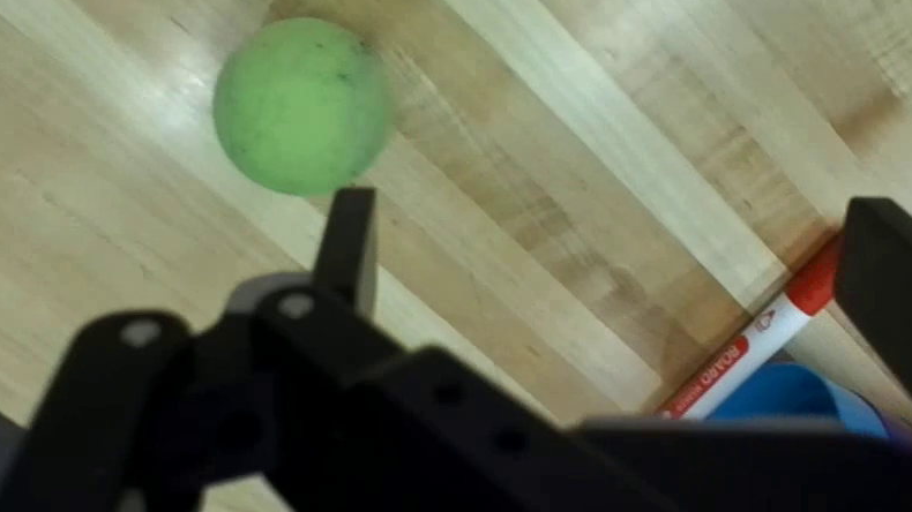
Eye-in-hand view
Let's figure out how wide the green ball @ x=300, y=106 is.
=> 0.061 m.
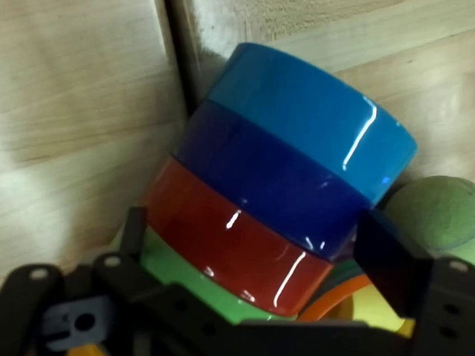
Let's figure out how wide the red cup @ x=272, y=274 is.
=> 0.027 m.
